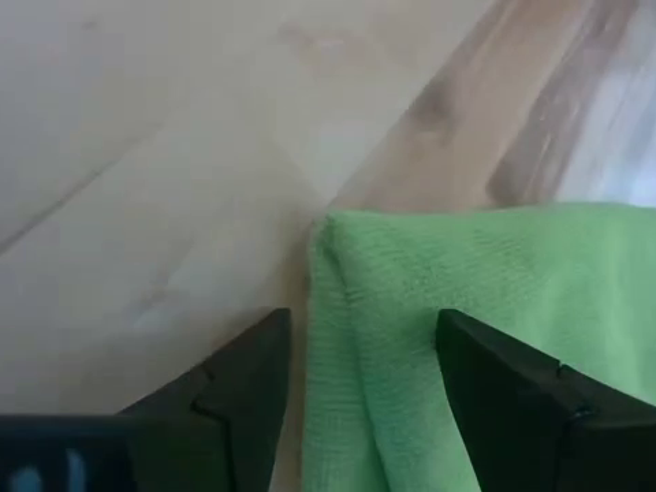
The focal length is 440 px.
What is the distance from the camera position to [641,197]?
9.69 inches

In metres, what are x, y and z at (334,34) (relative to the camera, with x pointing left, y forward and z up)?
(-0.002, 0.130, 0.062)

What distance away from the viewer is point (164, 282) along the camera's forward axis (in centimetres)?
9.7

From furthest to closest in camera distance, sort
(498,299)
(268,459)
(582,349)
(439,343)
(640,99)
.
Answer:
(640,99)
(582,349)
(498,299)
(439,343)
(268,459)

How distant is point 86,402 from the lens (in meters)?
0.086

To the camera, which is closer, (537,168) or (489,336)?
(489,336)

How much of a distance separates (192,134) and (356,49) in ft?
0.199

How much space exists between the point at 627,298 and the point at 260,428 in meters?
0.175

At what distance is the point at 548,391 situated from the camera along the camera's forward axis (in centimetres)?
6.4

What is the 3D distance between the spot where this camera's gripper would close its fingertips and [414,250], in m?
0.026

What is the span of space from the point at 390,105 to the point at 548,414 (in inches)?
4.11

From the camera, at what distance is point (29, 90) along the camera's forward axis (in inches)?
3.36

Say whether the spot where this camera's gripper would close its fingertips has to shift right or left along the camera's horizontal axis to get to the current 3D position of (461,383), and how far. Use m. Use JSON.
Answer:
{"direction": "right", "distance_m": 0.018}

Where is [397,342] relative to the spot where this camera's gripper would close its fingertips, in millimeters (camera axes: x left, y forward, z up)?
(-9, 6, -6)

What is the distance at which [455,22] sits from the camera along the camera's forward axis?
161 millimetres

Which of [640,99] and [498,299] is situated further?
[640,99]

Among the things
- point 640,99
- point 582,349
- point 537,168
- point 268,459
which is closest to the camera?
point 268,459

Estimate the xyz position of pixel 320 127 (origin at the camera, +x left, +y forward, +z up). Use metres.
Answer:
(0.002, 0.125, 0.033)

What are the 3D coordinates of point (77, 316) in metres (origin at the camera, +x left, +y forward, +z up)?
(0.050, 0.087, -0.014)

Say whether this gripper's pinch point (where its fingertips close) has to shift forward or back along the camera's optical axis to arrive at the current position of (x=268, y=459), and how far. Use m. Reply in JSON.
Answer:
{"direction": "back", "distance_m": 0.027}

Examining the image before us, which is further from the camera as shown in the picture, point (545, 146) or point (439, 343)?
point (545, 146)

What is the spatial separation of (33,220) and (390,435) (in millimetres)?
95

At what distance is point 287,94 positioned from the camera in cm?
11.9

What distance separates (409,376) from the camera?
0.115 meters

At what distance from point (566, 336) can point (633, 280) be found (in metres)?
0.060

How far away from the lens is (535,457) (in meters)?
0.066

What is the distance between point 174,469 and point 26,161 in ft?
0.232
